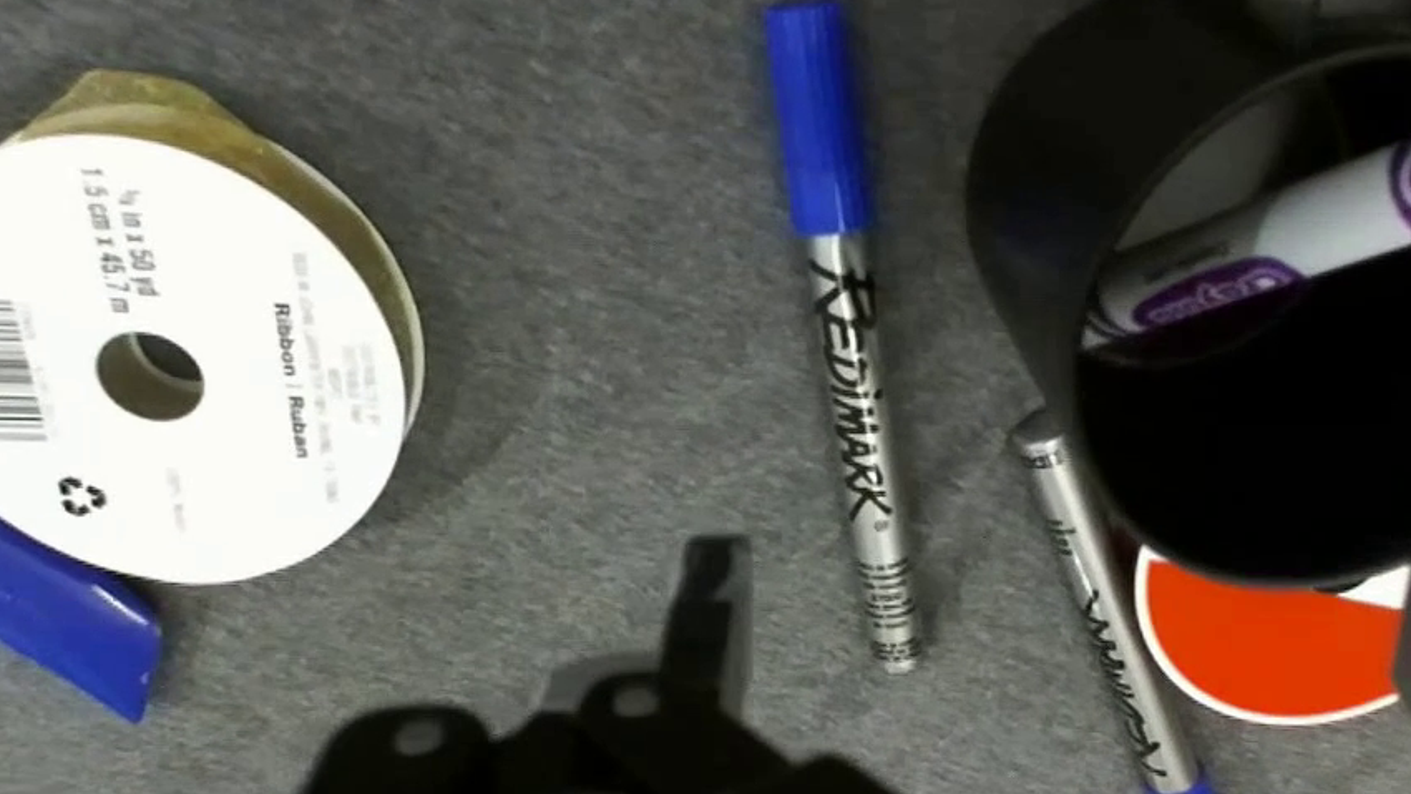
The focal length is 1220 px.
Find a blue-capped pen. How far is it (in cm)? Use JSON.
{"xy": [860, 419], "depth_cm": 28.7}
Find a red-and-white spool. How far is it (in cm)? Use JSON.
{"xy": [1265, 642], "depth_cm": 31.2}
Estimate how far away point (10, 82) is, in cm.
24.4
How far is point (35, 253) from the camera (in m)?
0.239
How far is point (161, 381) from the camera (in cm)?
26.1
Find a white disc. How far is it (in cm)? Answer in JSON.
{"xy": [219, 354], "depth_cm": 25.3}
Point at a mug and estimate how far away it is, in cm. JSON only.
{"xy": [1342, 419], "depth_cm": 23.2}
